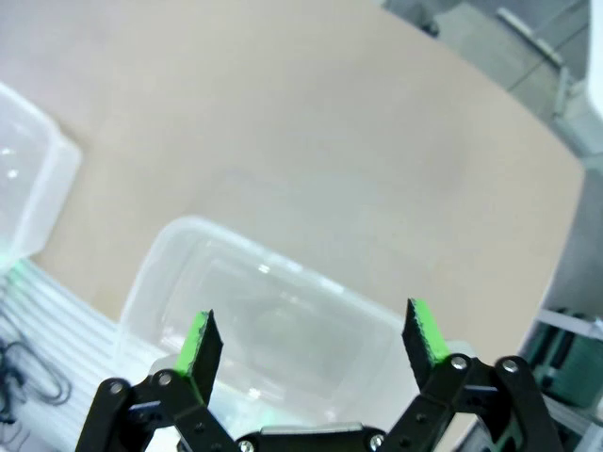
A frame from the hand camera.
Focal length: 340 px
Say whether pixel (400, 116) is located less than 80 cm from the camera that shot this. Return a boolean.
True

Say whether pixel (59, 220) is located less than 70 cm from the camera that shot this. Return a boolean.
True

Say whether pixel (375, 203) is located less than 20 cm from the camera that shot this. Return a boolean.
False

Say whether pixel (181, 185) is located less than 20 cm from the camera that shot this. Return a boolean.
False

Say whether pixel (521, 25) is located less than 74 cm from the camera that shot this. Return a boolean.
False

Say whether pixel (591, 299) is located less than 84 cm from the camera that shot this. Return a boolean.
False

